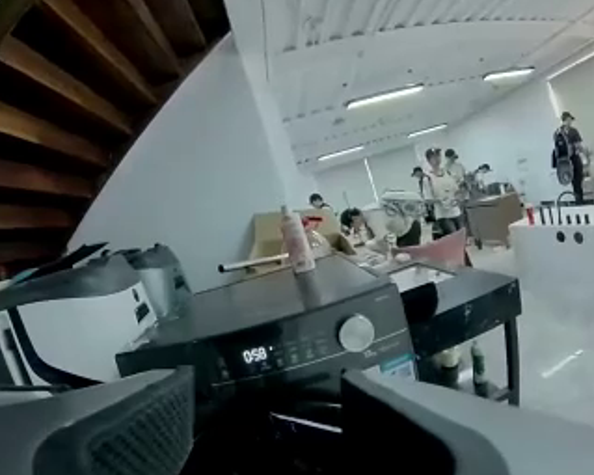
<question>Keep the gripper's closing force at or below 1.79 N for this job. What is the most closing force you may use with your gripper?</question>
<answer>1.79 N</answer>
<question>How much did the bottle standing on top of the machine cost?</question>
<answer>I can't tell its price from the photo.</answer>
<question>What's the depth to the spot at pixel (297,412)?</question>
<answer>0.47 m</answer>
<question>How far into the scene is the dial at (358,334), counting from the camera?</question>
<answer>0.48 m</answer>
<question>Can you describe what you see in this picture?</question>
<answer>A dark front-loading machine with a lit display and a knob stands in front of me with a bottle on top, wooden stairs are at the upper left, and people are working in a bright white room behind it.</answer>
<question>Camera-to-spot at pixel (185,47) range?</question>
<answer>1.68 m</answer>
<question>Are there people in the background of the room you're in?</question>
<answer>Yes, there are several.</answer>
